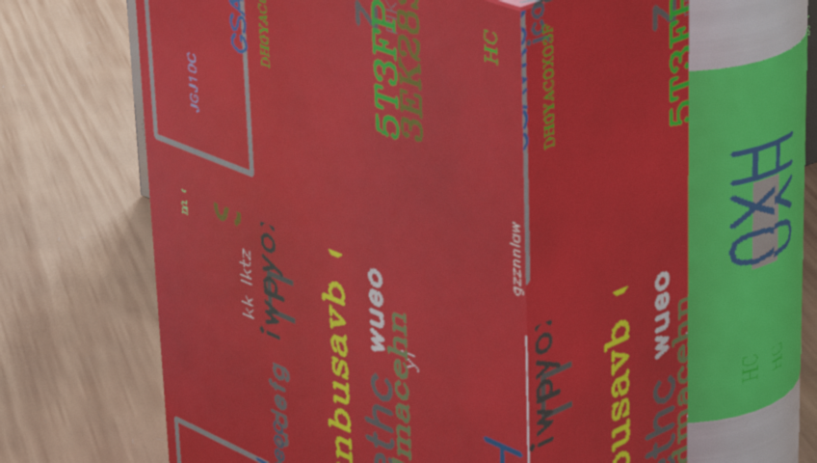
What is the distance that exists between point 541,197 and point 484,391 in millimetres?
60

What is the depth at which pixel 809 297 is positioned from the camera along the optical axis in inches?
41.34

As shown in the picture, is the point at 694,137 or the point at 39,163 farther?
the point at 39,163

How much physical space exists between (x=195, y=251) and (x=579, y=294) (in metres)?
0.140

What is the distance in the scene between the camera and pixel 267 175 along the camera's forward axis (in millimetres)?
824

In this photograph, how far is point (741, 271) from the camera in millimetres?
860

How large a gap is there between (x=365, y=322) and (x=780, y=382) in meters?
0.145

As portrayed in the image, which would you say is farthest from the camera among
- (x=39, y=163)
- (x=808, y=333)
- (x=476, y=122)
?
(x=39, y=163)

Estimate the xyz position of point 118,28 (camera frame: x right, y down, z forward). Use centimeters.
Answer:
(-13.1, -9.2, 134.4)

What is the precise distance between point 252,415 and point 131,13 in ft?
0.989

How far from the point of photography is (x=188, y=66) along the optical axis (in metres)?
0.837

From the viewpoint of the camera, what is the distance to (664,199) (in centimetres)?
78.5

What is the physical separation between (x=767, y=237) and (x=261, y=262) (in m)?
0.147

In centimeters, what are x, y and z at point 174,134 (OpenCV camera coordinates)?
(-6.7, -2.8, 85.2)

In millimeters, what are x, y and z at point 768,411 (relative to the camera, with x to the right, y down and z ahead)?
(107, 53, 884)

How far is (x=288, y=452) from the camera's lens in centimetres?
85.6

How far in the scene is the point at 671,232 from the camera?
2.593 feet

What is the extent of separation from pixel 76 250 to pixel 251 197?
290mm

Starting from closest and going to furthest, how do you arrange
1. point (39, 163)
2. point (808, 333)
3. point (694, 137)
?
point (694, 137), point (808, 333), point (39, 163)

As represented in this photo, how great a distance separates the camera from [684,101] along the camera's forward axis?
0.780 metres

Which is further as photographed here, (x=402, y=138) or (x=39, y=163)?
(x=39, y=163)

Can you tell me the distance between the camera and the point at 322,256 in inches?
32.14
